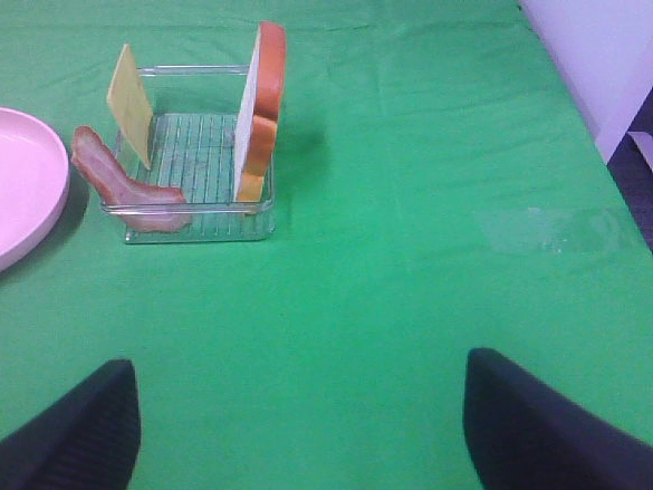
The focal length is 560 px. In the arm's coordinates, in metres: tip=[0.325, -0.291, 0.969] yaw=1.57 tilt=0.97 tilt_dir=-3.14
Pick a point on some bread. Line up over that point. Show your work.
Bread: pixel (261, 113)
Going straight down, the gripper lands: below the image
Gap right in the image ≈ -0.019 m
Gap up in the image ≈ 0.271 m
Image right, in the arm's axes = (cos(yaw), sin(yaw)) = (cos(1.57), sin(1.57)) = (0.001, 1.000)
Image up, in the arm's axes = (-sin(yaw), cos(yaw)) = (-1.000, 0.001)
Move = gap right · image right + gap up · image up = -0.019 · (0.001, 1.000) + 0.271 · (-1.000, 0.001) = (-0.271, -0.019) m
New position = tip + move = (0.325, -0.291) + (-0.271, -0.019) = (0.054, -0.310) m
Distance to move = √((-0.271)² + (-0.019)²) = 0.272 m
Lined up before the move (within 0.02 m)? 0.272 ≥ 0.02, so no
